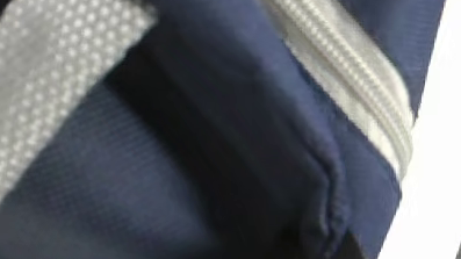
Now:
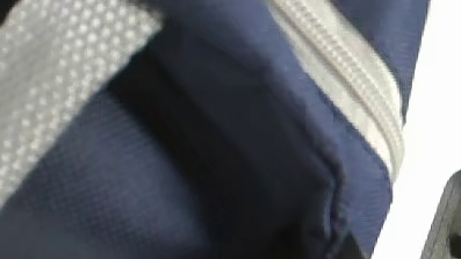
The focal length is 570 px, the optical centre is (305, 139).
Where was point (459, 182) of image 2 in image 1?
out of view
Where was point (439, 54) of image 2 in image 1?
out of view
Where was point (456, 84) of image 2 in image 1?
out of view
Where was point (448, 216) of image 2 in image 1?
out of view
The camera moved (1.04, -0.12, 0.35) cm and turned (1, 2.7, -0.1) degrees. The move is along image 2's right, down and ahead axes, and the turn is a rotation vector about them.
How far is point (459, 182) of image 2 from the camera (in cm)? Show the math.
Same point in image 1: out of view, so can't triangulate
Depth by eye ≈ 144.2 cm
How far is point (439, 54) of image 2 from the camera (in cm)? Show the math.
Same point in image 1: out of view, so can't triangulate
Depth by eye ≈ 47.1 cm
